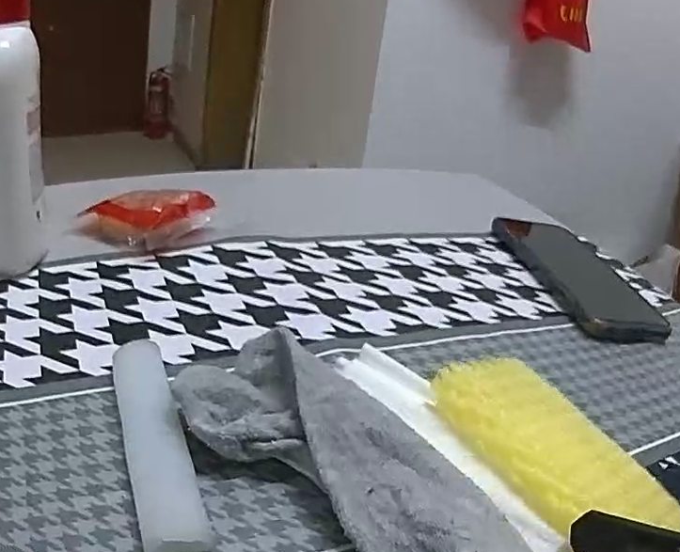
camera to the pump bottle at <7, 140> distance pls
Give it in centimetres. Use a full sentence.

The distance from the camera to the pump bottle at <7, 140> is 27.0 cm.

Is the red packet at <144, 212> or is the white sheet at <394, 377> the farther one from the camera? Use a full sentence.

Seen from the camera, of the red packet at <144, 212> and the white sheet at <394, 377> the further one is the red packet.

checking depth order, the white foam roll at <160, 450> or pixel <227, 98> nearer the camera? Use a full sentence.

Between the white foam roll at <160, 450> and pixel <227, 98>, the lens is nearest to the white foam roll at <160, 450>.

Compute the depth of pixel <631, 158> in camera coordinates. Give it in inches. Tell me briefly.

The z-distance from the camera to pixel <631, 158> is 71.1 in.

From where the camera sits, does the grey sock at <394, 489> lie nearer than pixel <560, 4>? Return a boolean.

True

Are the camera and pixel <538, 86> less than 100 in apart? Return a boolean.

True

